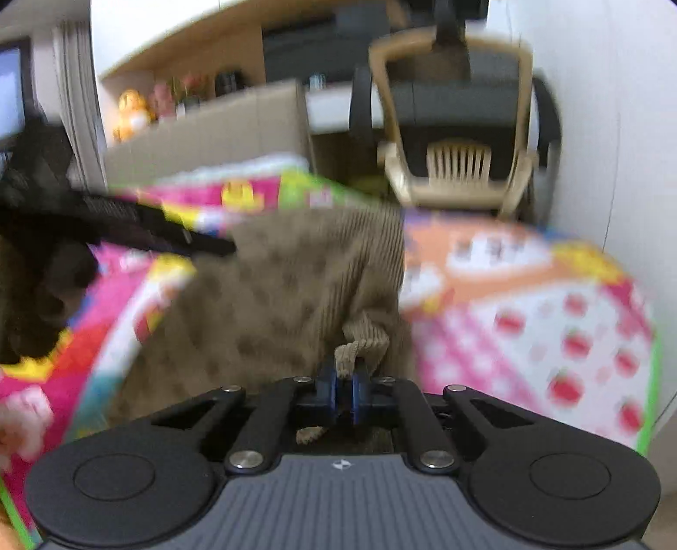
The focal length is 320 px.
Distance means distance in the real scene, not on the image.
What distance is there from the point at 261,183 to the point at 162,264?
48.5 cm

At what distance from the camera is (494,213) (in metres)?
0.89

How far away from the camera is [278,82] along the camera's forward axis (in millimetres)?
1477

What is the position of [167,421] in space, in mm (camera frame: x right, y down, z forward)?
(-42, 35, 66)

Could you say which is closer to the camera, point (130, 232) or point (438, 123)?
point (130, 232)

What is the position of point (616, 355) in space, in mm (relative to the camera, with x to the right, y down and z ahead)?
(235, 64, 192)

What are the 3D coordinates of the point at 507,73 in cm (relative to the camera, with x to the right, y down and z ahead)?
(44.6, -54.6, 65.8)

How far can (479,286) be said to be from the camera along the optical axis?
30.5cm

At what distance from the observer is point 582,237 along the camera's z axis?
607 mm

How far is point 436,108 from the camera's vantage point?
82.2 cm

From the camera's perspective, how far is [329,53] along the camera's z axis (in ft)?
4.45

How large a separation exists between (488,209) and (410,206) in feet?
0.78

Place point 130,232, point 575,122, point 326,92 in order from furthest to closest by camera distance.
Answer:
point 326,92 → point 575,122 → point 130,232

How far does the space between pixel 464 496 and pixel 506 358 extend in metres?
0.20

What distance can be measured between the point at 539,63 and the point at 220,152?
132.8 cm

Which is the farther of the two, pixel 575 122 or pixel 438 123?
pixel 438 123

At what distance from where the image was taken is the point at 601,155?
46.8 cm

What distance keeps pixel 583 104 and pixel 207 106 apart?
147.6cm

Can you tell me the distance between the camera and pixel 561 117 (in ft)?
2.11

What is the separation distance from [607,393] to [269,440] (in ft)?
0.79

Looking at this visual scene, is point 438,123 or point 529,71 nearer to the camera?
point 529,71

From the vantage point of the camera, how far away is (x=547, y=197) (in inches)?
33.25

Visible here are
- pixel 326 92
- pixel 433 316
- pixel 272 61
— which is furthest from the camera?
pixel 272 61
